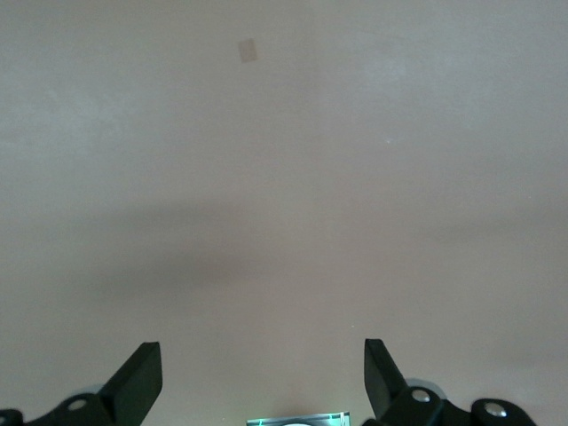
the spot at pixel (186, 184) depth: 21.1in
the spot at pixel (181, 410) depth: 25.3in
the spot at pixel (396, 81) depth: 19.6in
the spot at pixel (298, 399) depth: 25.1in
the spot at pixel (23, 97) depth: 19.9in
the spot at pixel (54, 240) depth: 22.1in
